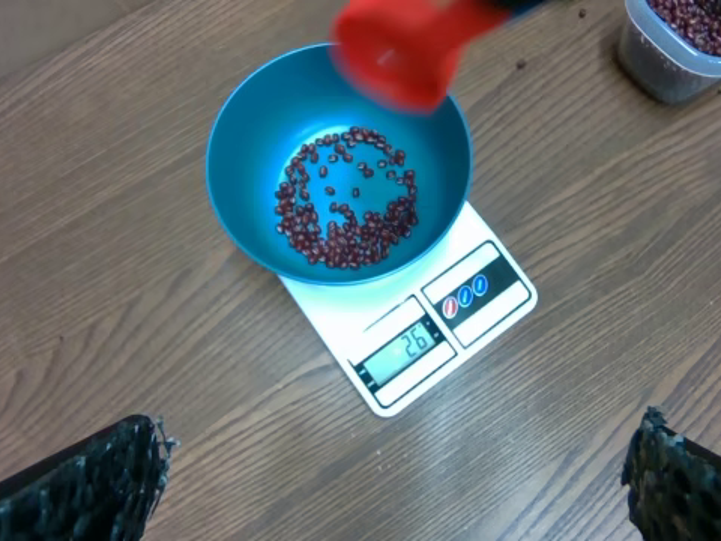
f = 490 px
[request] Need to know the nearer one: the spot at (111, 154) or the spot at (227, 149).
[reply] The spot at (227, 149).
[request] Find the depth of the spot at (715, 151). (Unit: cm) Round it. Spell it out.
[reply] Forty centimetres.
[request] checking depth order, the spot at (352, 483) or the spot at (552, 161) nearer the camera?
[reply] The spot at (352, 483).
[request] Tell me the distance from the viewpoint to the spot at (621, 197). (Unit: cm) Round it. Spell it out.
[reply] Thirty-nine centimetres.
